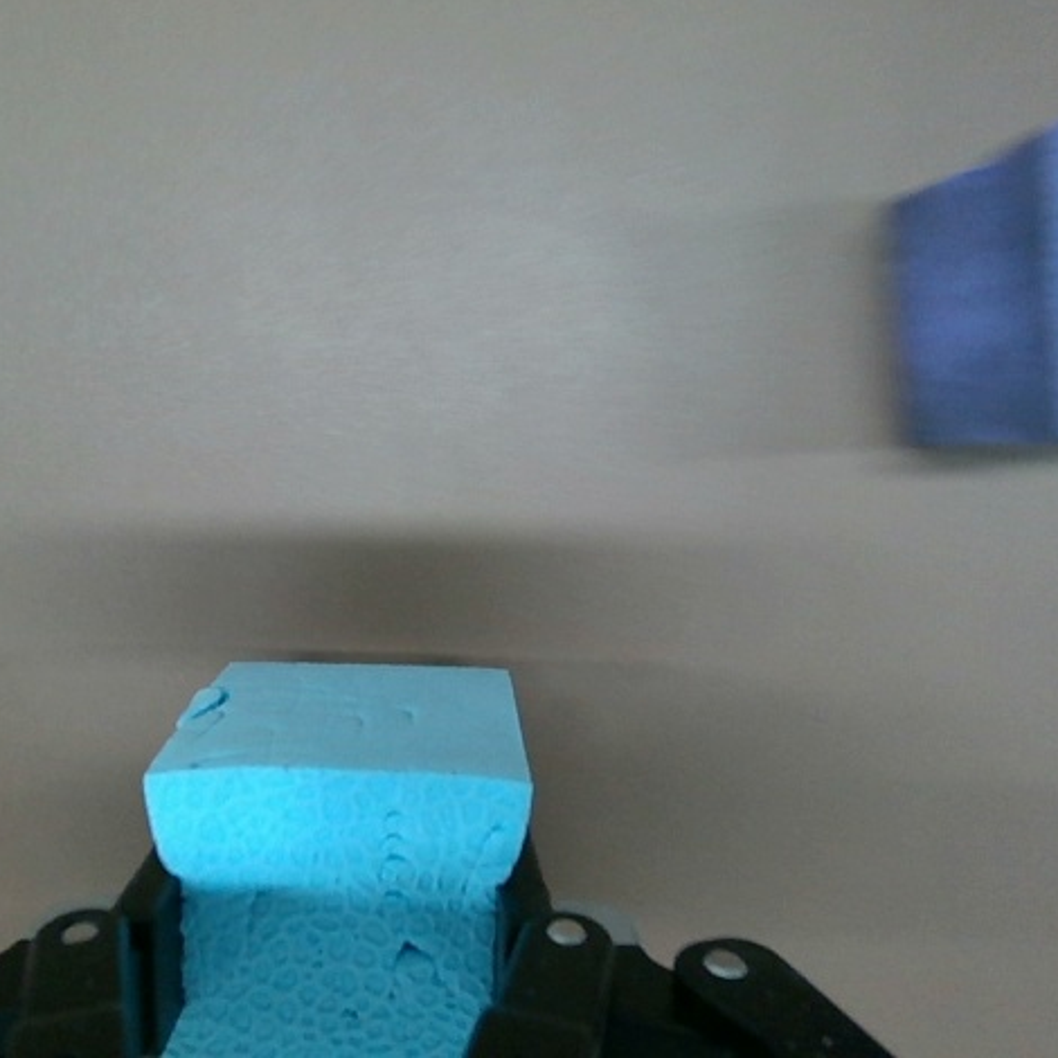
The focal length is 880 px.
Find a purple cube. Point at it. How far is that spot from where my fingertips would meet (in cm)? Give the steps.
Where the fingertips would meet: at (348, 857), depth ≈ 16.4 cm
Purple cube: at (1009, 293), depth ≈ 17.3 cm
Forward = object depth - fingertip depth = 17.3 - 16.4 = 0.9 cm
Right of the fingertips ≈ 13.1 cm
Down from the fingertips ≈ -10.9 cm
Distance = √(forward² + right² + down²) = √(0.9² + 13.1² + (-10.9)²) = 17.1 cm
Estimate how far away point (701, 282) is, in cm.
21.6
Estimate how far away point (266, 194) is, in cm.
21.5
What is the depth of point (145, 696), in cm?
22.9
